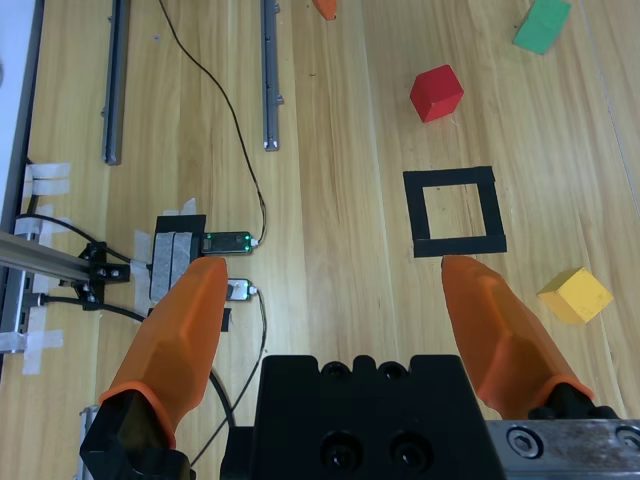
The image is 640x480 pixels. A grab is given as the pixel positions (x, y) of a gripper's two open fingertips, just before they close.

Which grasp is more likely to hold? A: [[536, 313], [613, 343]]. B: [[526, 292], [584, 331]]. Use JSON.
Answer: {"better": "B", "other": "slips"}

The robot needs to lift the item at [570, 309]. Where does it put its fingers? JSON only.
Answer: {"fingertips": [[528, 287], [604, 315]]}

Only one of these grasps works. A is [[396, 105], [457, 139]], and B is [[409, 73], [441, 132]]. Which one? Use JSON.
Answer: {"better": "B", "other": "slips"}

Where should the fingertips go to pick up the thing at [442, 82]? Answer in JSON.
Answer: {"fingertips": [[402, 85], [464, 114]]}

